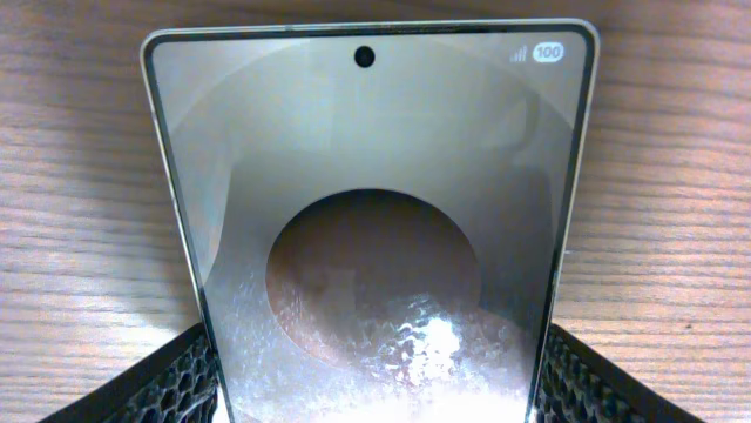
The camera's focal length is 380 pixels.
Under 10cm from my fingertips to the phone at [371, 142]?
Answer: yes
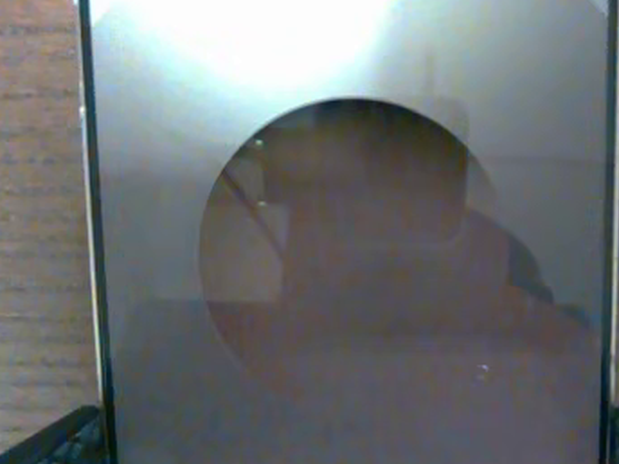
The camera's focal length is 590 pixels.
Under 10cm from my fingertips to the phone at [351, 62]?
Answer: yes
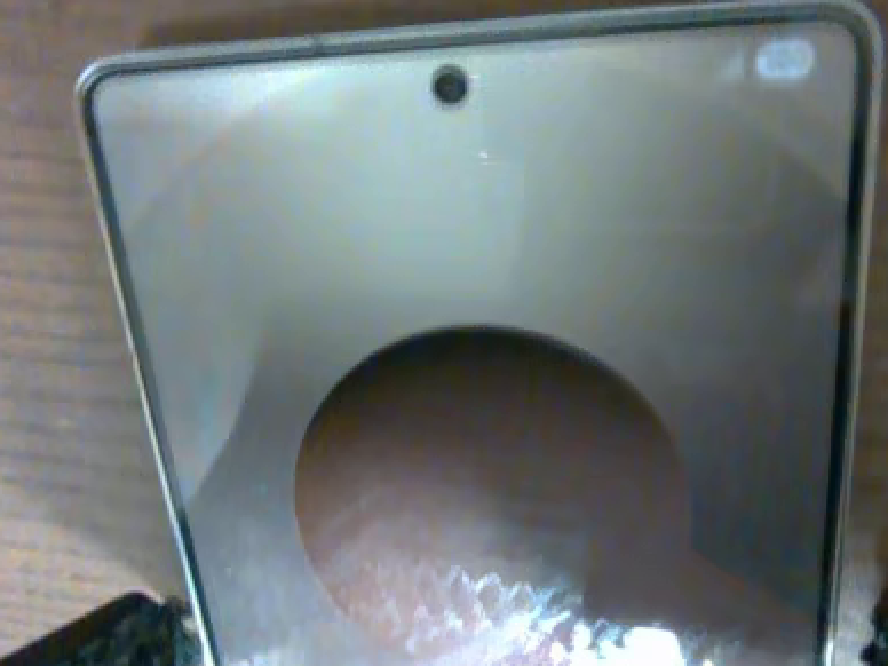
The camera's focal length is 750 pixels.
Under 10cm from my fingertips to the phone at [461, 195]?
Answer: yes
